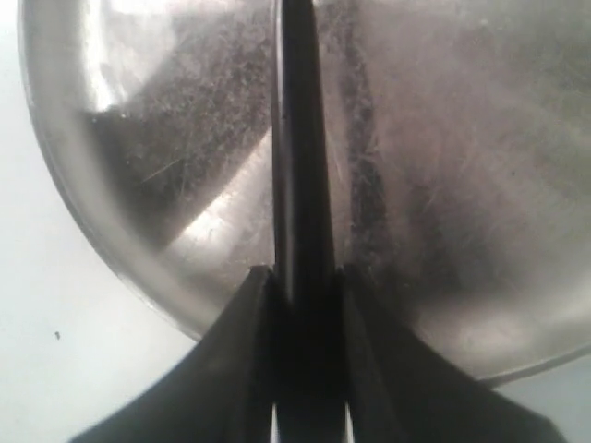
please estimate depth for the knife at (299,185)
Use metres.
0.110 metres.

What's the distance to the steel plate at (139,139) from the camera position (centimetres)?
17.4 centimetres.

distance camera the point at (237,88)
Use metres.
0.164 metres.

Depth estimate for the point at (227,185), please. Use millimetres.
163 millimetres.

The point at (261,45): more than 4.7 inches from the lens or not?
Yep.

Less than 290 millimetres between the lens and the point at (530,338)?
Yep.

